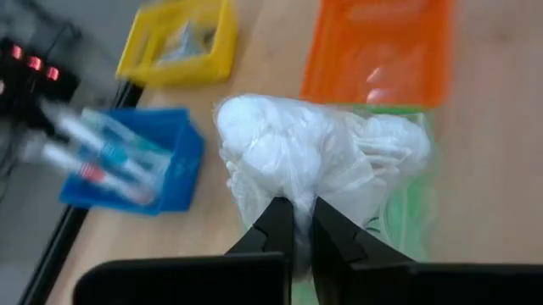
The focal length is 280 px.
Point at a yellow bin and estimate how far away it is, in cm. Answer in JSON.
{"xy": [204, 69], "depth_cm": 33.1}
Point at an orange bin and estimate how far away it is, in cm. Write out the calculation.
Position in the image: (377, 64)
Endpoints: (312, 49), (447, 54)
Apparent size = √((447 − 312)² + (54 − 49)²) = 135 px
Actual size ≈ 12.7 cm
Depth = focal length × actual size ÷ apparent size = 280 × 12.7 ÷ 135 = 26.3 cm
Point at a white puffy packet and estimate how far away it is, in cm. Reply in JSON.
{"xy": [304, 151], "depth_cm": 10.4}
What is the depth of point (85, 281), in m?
0.04
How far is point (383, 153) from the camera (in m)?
0.12
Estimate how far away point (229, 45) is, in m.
0.35
